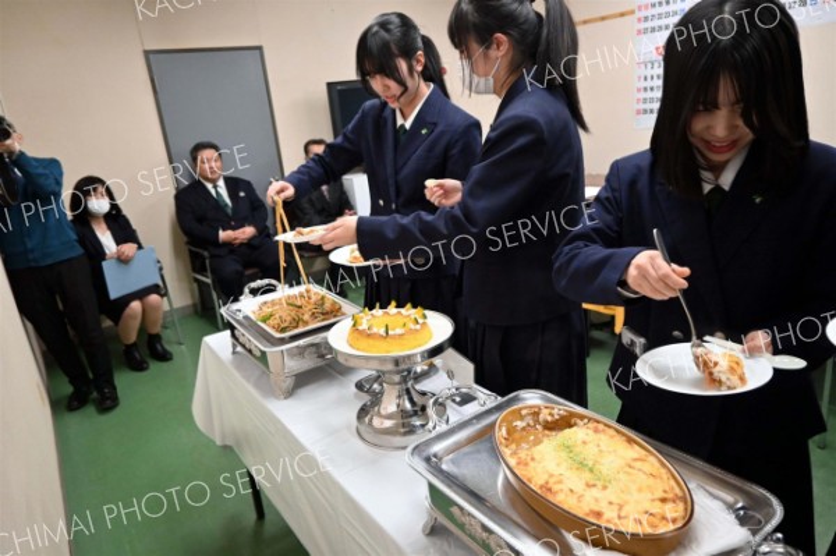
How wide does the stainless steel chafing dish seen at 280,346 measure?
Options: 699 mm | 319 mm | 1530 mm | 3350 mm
319 mm
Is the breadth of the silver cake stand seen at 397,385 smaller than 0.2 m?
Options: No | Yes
No
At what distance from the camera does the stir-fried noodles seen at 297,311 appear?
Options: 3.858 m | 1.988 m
1.988 m
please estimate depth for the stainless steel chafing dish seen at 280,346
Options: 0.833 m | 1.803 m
1.803 m
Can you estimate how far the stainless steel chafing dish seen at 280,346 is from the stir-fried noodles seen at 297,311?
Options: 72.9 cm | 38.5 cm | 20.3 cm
20.3 cm
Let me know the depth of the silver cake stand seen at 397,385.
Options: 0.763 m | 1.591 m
1.591 m
